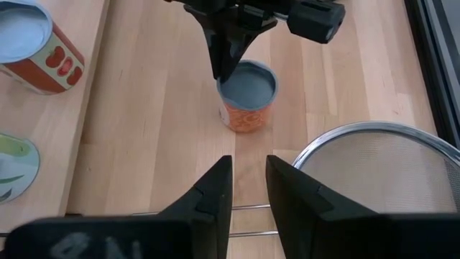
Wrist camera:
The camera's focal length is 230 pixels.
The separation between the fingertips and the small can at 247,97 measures 0.152 m.
